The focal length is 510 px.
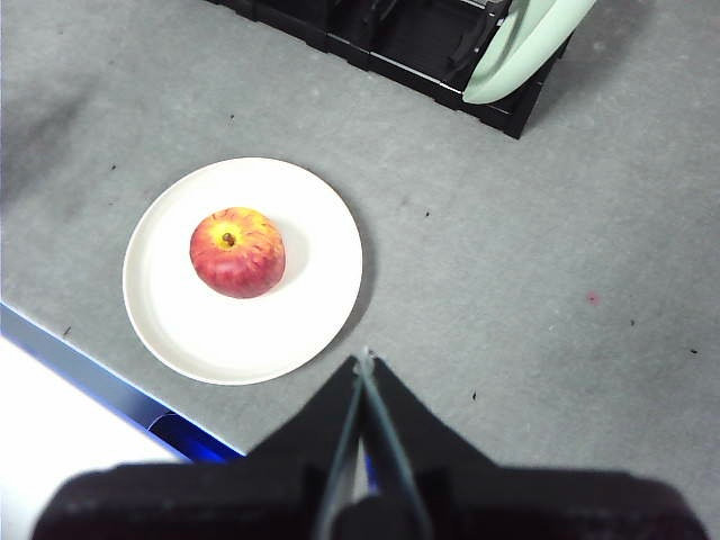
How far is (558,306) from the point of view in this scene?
17.16 inches

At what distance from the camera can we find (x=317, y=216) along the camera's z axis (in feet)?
1.495

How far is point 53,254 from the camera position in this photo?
45.7 cm

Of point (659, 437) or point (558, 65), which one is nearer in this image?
point (659, 437)

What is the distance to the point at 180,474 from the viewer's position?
56 millimetres

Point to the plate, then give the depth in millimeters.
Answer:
(304, 304), 433 millimeters

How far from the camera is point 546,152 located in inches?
19.00

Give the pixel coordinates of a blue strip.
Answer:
[100, 377]

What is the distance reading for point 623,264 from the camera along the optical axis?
0.446m

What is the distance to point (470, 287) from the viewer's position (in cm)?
44.3

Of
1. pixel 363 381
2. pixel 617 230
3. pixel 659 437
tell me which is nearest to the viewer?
pixel 363 381

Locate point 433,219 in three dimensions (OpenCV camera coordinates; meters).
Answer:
(0.059, -0.045, 0.464)

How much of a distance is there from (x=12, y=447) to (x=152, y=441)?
0.111 metres

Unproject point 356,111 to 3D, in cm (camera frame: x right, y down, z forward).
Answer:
(-1.3, -15.5, 50.2)

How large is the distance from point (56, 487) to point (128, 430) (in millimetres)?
66

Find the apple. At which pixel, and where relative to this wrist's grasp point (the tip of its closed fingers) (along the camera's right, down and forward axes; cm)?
(235, 252), offset (-10.1, -4.2, 25.9)

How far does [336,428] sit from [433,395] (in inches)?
13.34

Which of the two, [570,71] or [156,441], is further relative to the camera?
[570,71]

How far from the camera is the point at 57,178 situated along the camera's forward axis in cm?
48.2

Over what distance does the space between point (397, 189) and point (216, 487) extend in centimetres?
43.4
